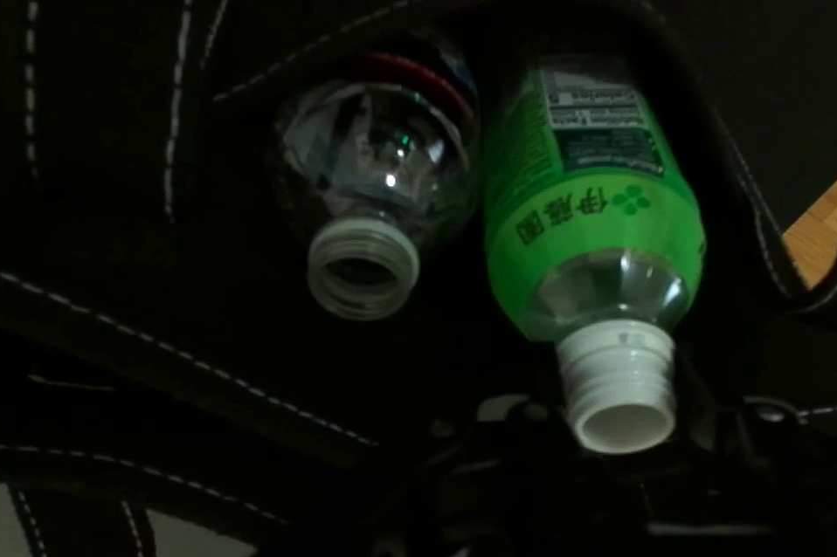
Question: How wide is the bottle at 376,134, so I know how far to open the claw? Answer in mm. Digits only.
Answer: 56

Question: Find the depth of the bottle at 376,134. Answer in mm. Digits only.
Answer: 169

